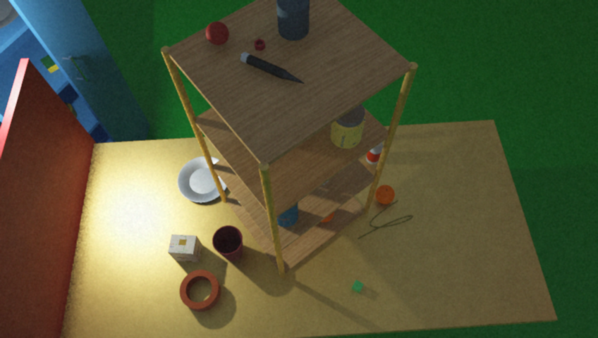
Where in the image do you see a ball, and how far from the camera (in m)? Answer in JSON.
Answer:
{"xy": [217, 33], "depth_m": 0.808}

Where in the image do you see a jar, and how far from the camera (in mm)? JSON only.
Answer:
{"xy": [348, 128], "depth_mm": 929}

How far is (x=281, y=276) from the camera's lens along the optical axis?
1326 mm

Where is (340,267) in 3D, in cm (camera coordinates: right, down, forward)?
(12.6, 30.3, 136.0)

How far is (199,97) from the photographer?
244.7cm

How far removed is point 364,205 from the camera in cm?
145.5

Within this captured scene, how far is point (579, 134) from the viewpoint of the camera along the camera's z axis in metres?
2.313

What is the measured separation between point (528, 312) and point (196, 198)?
1.064 meters

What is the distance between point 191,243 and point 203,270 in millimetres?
87

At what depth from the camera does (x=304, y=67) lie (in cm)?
81.5

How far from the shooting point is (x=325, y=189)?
121.5 cm

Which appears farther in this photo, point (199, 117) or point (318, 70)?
point (199, 117)

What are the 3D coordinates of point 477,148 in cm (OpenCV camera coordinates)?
(61.9, -7.0, 154.9)

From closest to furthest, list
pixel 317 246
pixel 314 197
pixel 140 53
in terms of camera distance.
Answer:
1. pixel 314 197
2. pixel 317 246
3. pixel 140 53

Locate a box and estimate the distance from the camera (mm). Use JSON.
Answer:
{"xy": [185, 248], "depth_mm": 1302}

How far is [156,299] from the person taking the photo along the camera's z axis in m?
1.321

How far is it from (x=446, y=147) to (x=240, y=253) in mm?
792

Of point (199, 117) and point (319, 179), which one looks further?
point (199, 117)

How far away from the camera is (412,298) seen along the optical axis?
4.317 feet

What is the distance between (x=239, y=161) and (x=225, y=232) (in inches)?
16.17
